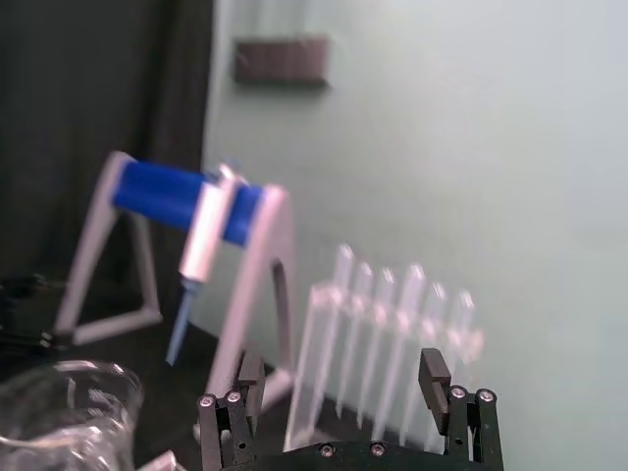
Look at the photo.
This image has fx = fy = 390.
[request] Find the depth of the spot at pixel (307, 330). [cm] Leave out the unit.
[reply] 38
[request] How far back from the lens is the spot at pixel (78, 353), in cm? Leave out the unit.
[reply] 53
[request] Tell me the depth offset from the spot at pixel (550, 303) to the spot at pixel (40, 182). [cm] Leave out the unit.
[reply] 15
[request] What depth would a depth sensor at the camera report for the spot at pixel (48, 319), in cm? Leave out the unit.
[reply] 60
